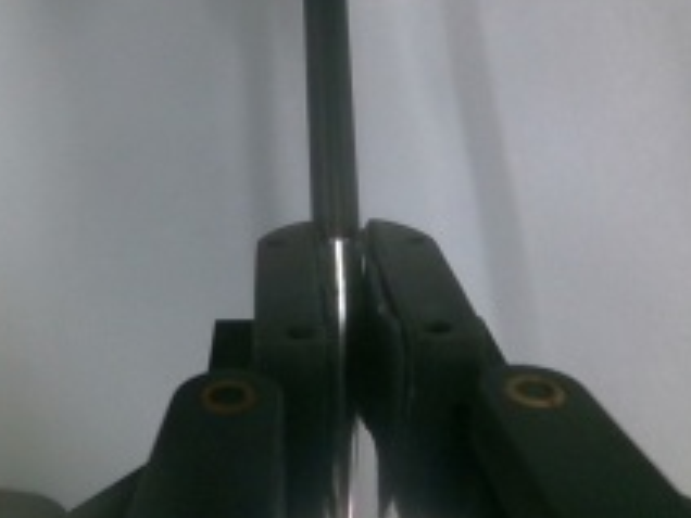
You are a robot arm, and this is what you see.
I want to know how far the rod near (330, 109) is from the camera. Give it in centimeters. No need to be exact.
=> Depth: 10 centimeters.
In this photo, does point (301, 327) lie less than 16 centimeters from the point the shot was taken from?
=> Yes
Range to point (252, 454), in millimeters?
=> 61 millimeters from the camera.
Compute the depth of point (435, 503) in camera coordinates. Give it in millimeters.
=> Close to 81 millimeters.
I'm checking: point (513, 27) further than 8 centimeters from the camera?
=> Yes
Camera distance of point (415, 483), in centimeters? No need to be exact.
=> Roughly 8 centimeters.
